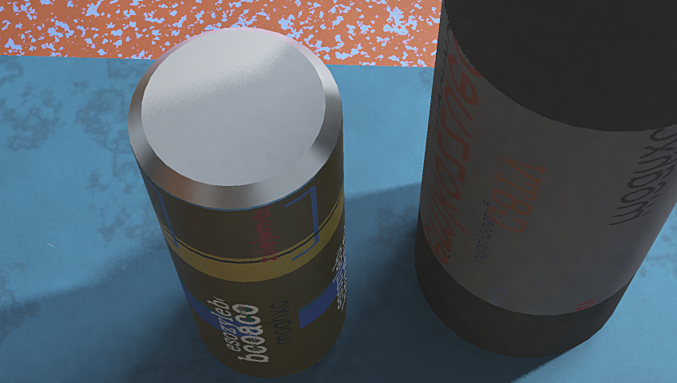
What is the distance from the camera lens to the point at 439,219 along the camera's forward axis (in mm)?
323

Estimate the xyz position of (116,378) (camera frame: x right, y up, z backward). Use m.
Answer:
(-0.076, -0.064, -0.368)

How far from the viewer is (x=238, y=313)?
31.1 cm

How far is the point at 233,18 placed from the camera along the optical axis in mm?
441

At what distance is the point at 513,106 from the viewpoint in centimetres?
24.3

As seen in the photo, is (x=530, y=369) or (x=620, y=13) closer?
(x=620, y=13)

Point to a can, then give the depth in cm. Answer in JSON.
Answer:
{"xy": [248, 193], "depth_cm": 25.2}

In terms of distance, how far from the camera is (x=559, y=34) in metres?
0.214

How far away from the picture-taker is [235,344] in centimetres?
33.7

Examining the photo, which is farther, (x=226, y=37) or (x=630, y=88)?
(x=226, y=37)

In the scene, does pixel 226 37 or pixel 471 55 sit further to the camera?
pixel 226 37

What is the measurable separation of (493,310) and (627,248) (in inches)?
2.18

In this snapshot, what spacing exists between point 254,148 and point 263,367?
0.119 metres

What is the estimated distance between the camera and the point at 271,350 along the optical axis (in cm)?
33.9

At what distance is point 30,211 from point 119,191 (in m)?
0.033

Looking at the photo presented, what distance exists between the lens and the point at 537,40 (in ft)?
0.720

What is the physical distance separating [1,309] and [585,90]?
240 millimetres

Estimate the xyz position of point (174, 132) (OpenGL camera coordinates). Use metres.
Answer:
(-0.039, 0.014, -0.258)
